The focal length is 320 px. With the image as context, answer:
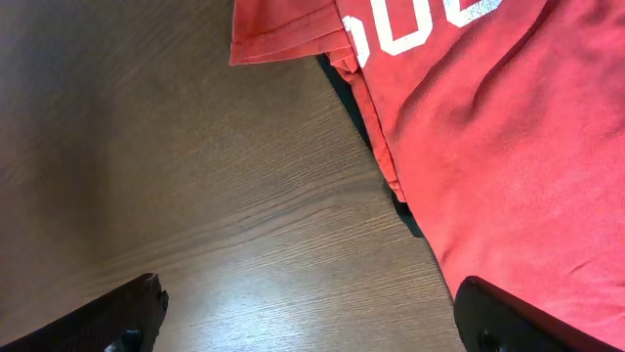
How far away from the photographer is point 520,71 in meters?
0.159

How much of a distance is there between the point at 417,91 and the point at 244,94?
0.132 m

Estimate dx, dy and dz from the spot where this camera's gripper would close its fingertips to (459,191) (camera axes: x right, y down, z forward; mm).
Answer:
(89, -25, 91)

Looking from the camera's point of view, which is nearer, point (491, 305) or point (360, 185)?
point (491, 305)

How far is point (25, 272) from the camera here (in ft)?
1.440

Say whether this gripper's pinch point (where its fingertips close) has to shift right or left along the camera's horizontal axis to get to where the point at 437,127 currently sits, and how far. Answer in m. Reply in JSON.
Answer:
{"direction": "right", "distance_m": 0.072}

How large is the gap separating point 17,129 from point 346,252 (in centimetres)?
38.9

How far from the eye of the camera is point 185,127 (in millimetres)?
275

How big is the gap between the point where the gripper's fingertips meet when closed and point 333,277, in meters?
0.183

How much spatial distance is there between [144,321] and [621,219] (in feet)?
0.767

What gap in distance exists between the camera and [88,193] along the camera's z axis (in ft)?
1.128

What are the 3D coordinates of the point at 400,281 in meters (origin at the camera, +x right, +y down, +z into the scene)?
(0.072, 0.084, 0.249)

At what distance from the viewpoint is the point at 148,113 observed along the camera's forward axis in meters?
0.284

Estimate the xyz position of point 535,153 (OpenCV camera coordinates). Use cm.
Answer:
(12.1, -1.2, 16.8)

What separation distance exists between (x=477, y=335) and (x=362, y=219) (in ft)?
0.527

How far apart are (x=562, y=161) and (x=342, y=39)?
0.455 ft

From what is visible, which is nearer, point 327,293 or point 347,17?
point 347,17

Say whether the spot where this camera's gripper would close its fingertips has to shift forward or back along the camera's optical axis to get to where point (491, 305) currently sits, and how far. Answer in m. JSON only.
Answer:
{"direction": "back", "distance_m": 0.017}

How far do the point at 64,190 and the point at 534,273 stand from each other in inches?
17.76

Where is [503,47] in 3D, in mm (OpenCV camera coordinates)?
(98, -65, 159)

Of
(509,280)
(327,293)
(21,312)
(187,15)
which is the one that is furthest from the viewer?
(21,312)

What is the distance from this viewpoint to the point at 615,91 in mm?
152

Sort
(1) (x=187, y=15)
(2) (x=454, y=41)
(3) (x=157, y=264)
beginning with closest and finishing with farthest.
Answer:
(2) (x=454, y=41) < (1) (x=187, y=15) < (3) (x=157, y=264)

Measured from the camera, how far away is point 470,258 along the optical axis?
0.208m

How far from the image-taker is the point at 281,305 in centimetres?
29.8

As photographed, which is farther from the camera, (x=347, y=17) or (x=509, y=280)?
(x=509, y=280)

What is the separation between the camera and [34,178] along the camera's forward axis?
0.369 metres
